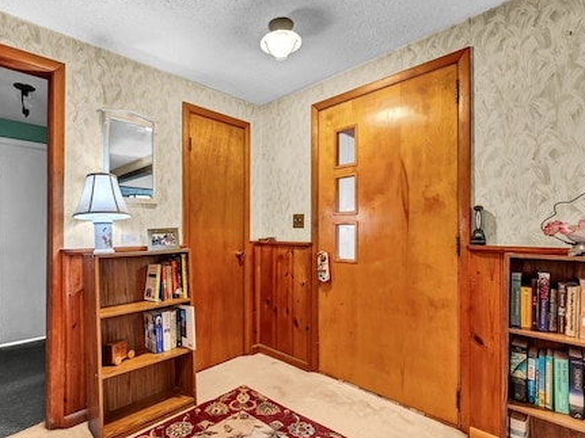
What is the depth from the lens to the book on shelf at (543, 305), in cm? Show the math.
Opposite edges: (543, 271), (542, 331)
Actual span across the line of sight ≈ 27.2 cm
Apparent span = √((543 − 542)² + (331 − 271)²) = 60 px
Focal length ≈ 340 px
Distance from the camera = focal length × actual span / apparent span = 340 × 27.2 / 60 = 154.1 cm
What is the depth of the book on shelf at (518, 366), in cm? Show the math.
Opposite edges: (518, 338), (518, 402)
Actual span across the line of sight ≈ 30.0 cm
Apparent span = 402 − 338 = 64 px
Distance from the camera = focal length × actual span / apparent span = 340 × 30.0 / 64 = 159.4 cm
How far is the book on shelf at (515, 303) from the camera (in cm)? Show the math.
Opposite edges: (516, 272), (514, 327)
Actual span across the line of sight ≈ 26.3 cm
Apparent span = √((516 − 514)² + (327 − 272)²) = 55 px
Distance from the camera = focal length × actual span / apparent span = 340 × 26.3 / 55 = 162.6 cm
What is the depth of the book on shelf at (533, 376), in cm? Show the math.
Opposite edges: (532, 346), (532, 405)
Actual span across the line of sight ≈ 27.5 cm
Apparent span = 405 − 346 = 59 px
Distance from the camera = focal length × actual span / apparent span = 340 × 27.5 / 59 = 158.5 cm
